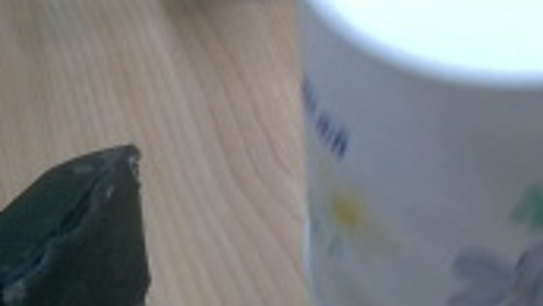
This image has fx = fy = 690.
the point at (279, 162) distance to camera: 29 cm.
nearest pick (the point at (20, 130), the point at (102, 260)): The point at (102, 260).
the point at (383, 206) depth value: 10 cm.
